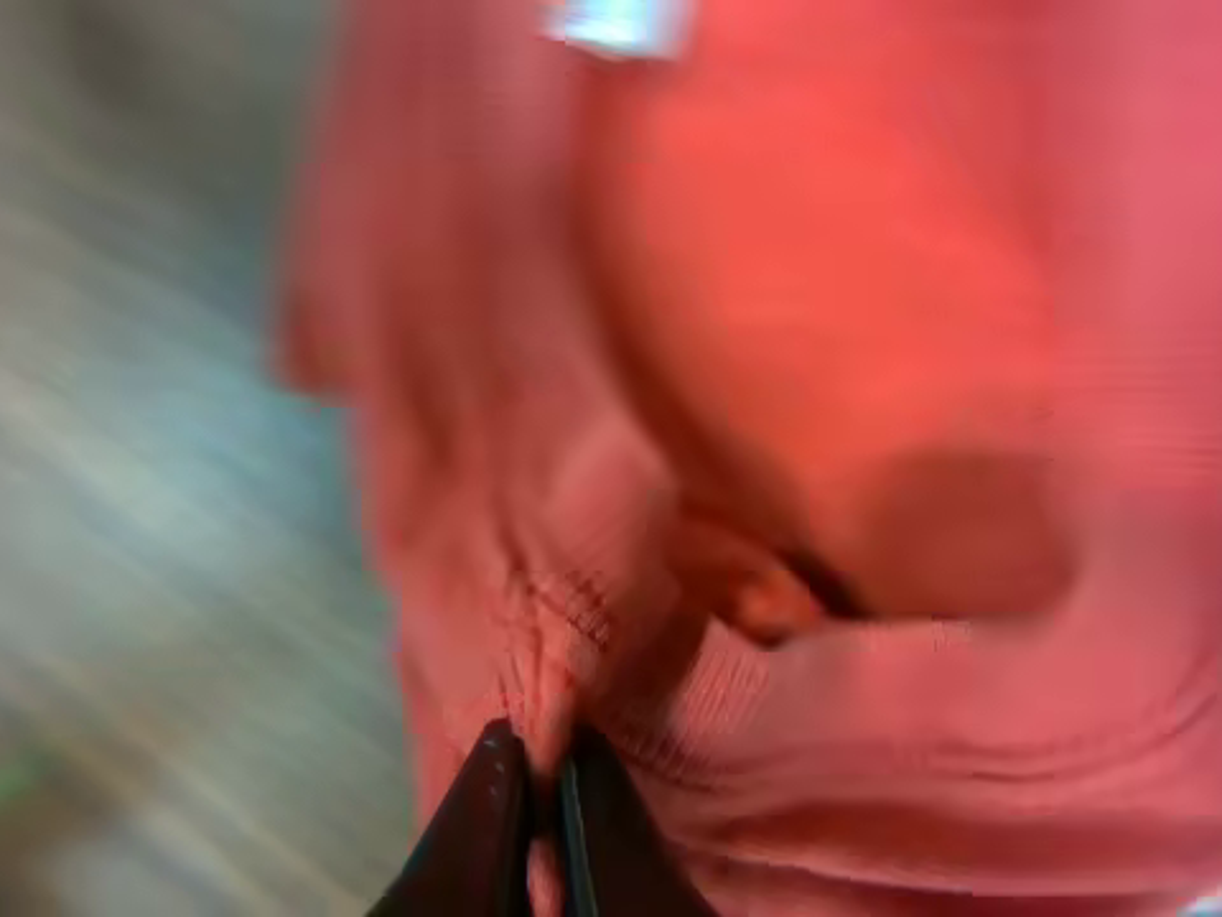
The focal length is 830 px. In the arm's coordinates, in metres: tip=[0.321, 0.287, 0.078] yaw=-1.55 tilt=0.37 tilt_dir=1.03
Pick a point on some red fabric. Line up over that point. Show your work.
Red fabric: pixel (899, 332)
Where the gripper would land: (667, 563)
Error right in the picture ≈ 0.037 m
Error up in the picture ≈ 0.044 m
Picture right, in the arm's axes = (cos(yaw), sin(yaw)) = (cos(-1.55), sin(-1.55)) = (0.021, -1.000)
Picture up, in the arm's axes = (-sin(yaw), cos(yaw)) = (1.000, 0.021)
Move = error right * picture right + error up * picture up = 0.037 * (0.021, -1.000) + 0.044 * (1.000, 0.021) = (0.045, -0.036) m
Target = tip + move = (0.321, 0.287) + (0.045, -0.036) = (0.366, 0.251) m
Length of the move = sqrt(0.045^2 + (-0.036)^2) = 0.058 m
Lined up already (within 0.02 m)? 0.058 >= 0.02, so no
